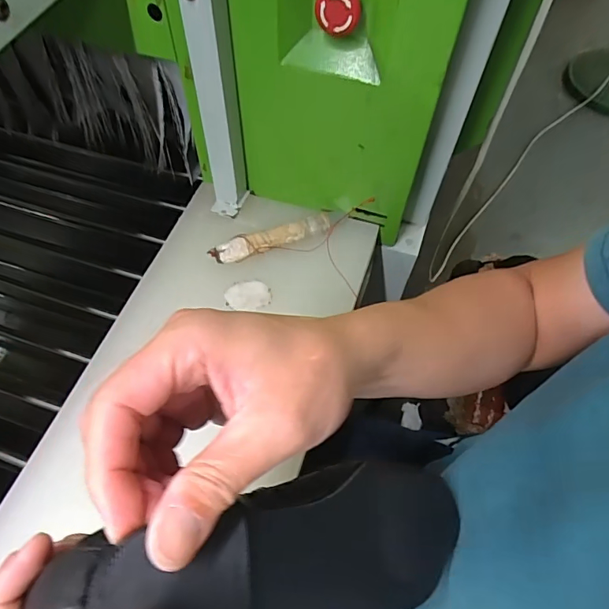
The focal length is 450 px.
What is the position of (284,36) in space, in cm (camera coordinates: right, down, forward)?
(-2.2, -27.1, 49.0)

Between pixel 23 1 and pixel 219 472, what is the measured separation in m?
0.35

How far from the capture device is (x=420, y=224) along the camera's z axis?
60.6 cm

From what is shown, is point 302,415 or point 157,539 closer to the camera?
point 157,539

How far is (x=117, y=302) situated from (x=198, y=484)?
700 mm

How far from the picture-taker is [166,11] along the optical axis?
43.5 centimetres

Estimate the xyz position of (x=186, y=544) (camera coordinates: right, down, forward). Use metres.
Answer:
(-0.043, 0.088, 0.155)

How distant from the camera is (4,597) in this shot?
15.9 cm

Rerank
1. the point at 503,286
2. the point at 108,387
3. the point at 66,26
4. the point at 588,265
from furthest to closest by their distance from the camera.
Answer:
the point at 66,26 → the point at 503,286 → the point at 588,265 → the point at 108,387

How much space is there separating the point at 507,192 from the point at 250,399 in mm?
1706

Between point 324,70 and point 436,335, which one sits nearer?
point 436,335

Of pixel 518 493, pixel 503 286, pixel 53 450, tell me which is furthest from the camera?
pixel 53 450

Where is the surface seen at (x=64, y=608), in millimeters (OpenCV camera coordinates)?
(-83, 105, 144)

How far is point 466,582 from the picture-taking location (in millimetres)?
277

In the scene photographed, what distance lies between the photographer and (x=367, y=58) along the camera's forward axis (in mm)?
428

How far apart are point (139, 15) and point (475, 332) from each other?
42.1 centimetres

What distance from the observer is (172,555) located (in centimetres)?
15.1

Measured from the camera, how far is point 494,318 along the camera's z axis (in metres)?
0.33

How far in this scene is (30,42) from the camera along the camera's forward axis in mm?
539

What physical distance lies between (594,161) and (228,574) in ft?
6.61

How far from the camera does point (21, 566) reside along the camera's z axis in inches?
6.51

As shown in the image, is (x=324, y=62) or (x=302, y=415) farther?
(x=324, y=62)

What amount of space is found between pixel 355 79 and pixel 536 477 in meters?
0.36
